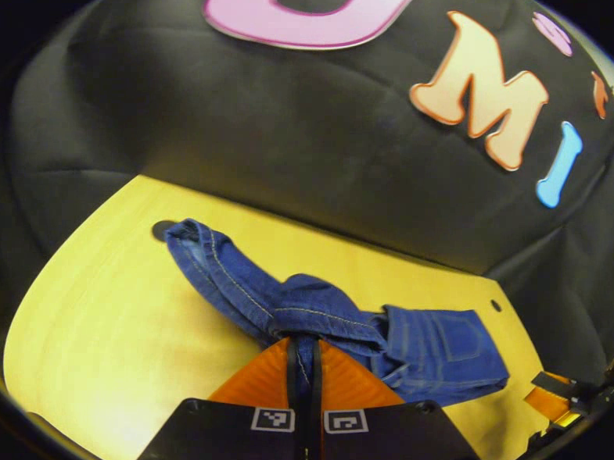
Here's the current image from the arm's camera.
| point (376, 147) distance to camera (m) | 0.377 |
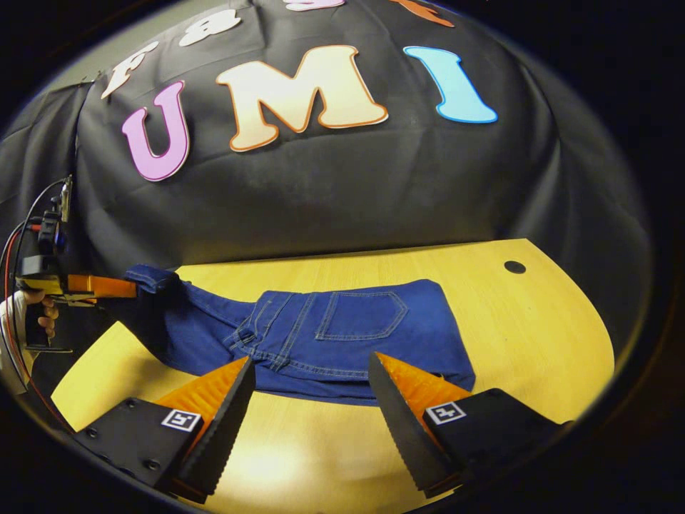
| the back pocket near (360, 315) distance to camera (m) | 0.334 |
